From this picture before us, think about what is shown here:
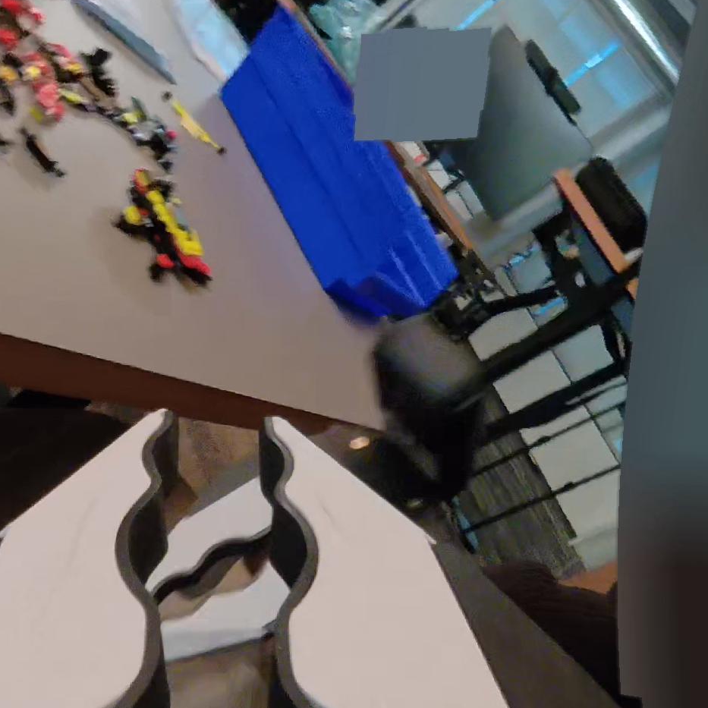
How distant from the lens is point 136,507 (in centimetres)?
9.3

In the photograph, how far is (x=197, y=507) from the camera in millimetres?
263

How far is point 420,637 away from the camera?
0.250 feet

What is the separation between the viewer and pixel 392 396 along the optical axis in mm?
254

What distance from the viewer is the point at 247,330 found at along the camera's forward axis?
1.389ft

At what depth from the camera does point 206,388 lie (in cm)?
33.2

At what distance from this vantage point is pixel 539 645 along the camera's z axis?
0.08 m

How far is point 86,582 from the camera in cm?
7.6

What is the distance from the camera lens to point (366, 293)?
0.68 metres
